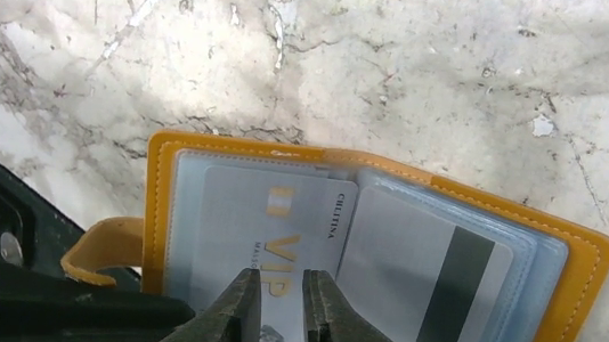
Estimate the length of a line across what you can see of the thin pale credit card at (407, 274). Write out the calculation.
Physical span ≈ 5.5 cm
Opposite edges: (346, 248), (491, 311)
Apparent span = √((491 − 346)² + (311 − 248)²) = 158 px
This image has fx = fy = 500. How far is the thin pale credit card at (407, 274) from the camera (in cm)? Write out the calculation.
Depth = focal length × physical span ÷ apparent span = 500 × 5.5 ÷ 158 = 17.4 cm
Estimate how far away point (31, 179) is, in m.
0.329
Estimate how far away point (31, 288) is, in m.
0.145
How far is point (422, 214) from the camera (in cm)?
15.8
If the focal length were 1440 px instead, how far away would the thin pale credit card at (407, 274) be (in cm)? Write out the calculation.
Depth = focal length × physical span ÷ apparent span = 1440 × 5.5 ÷ 158 = 50.1 cm
